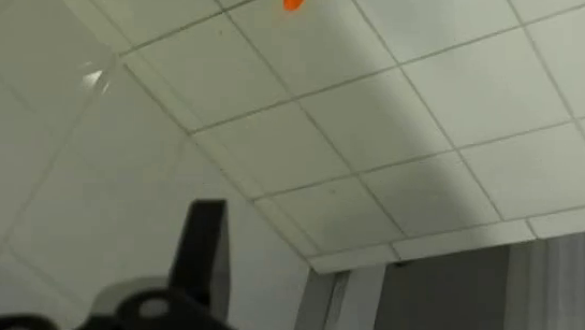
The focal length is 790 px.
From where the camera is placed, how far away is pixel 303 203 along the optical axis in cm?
84.3

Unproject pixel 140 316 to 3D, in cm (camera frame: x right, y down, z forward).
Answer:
(-2.2, 2.2, 11.4)

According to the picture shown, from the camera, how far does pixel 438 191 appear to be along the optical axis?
0.779 m

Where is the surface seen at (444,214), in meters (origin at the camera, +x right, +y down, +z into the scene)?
(0.155, 0.050, 0.803)

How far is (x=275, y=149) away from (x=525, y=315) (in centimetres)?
131.2

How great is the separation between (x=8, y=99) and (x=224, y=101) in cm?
20.3

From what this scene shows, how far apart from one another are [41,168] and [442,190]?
14.82 inches

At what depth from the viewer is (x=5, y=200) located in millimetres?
617

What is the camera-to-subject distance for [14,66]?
0.654m

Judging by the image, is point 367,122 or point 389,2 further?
point 367,122

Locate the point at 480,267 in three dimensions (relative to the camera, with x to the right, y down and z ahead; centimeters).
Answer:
(57.2, 31.0, 241.5)

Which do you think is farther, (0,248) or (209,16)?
(209,16)

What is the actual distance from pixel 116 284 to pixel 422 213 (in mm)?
315

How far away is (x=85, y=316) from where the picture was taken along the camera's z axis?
655 millimetres

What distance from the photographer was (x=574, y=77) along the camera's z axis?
0.635 m

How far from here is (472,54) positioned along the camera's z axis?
25.34 inches

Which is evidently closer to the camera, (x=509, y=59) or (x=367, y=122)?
(x=509, y=59)

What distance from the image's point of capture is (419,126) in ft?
2.355

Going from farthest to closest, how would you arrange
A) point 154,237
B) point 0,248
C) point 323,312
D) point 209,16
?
1. point 323,312
2. point 154,237
3. point 209,16
4. point 0,248

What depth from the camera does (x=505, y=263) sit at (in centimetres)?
237.6

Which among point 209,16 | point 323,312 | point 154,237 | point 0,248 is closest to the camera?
point 0,248

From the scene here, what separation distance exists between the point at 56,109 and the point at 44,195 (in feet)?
0.259

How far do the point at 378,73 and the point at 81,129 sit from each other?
0.874 feet
